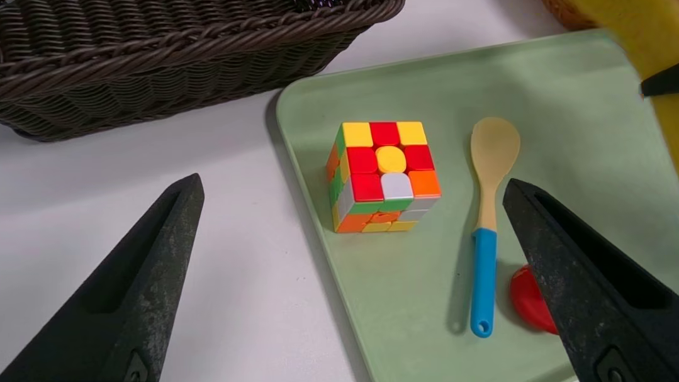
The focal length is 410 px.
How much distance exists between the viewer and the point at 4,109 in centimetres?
20.7

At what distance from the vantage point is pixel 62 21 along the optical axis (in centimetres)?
30.2

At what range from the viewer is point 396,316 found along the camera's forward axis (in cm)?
26.7

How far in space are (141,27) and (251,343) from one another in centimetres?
25.6

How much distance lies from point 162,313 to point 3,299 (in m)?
0.215

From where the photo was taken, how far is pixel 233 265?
261 millimetres

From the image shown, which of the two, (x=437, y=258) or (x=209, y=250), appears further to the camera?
(x=437, y=258)

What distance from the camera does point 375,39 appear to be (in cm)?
37.8

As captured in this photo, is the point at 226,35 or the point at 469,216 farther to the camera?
the point at 469,216

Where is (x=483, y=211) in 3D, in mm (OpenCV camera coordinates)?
(106, 16, 303)

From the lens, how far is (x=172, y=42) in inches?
8.20

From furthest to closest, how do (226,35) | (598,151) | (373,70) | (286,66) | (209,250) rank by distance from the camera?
(598,151) > (373,70) > (286,66) > (209,250) > (226,35)

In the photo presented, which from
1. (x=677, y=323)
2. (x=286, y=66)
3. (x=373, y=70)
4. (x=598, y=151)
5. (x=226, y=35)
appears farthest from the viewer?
(x=598, y=151)

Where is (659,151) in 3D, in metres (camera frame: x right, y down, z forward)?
(0.292, -0.035, 0.382)

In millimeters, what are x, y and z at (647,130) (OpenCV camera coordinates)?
(288, -56, 391)

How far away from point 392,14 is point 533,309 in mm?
210

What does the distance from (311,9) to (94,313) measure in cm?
33.0

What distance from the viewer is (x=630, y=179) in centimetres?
36.0

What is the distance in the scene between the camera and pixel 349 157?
0.246m

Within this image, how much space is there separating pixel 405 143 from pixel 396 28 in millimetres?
180

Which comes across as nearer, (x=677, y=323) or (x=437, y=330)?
(x=677, y=323)

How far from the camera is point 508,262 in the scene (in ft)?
0.986
